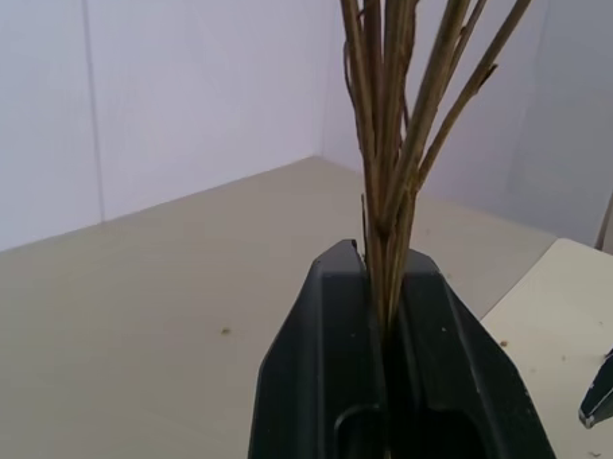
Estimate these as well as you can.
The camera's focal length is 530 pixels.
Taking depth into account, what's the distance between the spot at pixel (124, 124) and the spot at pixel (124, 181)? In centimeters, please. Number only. 6.6
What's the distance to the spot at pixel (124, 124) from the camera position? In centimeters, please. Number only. 58.3
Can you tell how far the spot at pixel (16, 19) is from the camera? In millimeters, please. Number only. 464
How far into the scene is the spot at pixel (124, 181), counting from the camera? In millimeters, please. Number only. 609
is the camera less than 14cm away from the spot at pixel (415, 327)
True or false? true
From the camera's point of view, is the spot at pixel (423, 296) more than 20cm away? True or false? false
